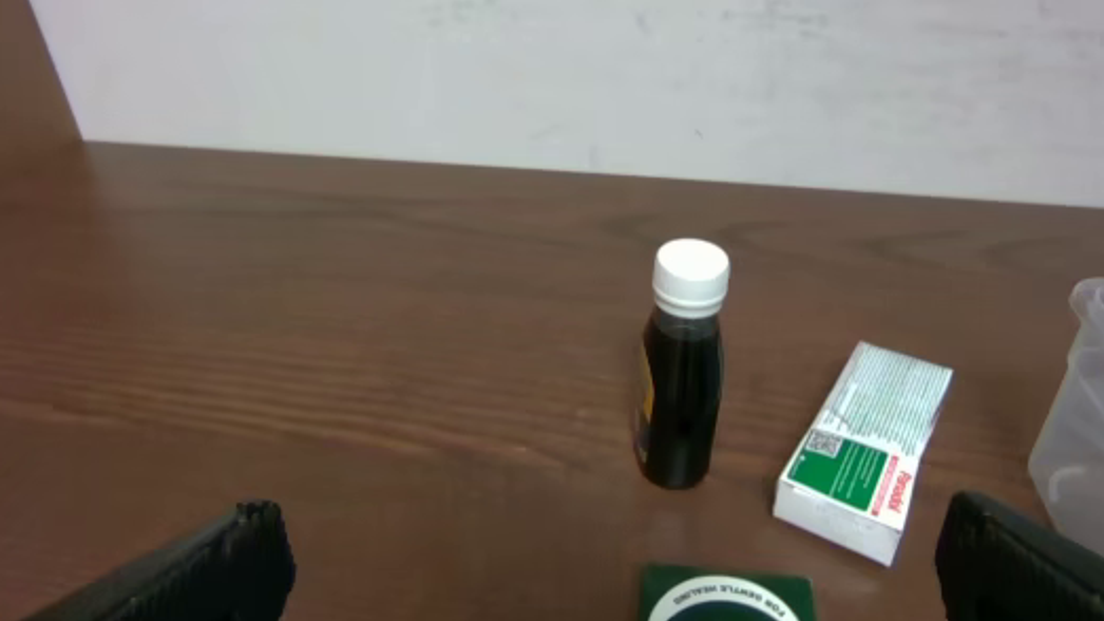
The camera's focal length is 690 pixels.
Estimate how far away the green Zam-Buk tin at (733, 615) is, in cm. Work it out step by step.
Actual size ≈ 6.2 cm
Edge pixels: (640, 615), (815, 615)
Size in the image = 815 - 640 = 175 px
Depth = focal length * actual size / size in the image = 690 * 6.2 / 175 = 24.4 cm
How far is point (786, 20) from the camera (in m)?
0.532
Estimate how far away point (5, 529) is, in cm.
28.6
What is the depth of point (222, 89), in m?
0.613
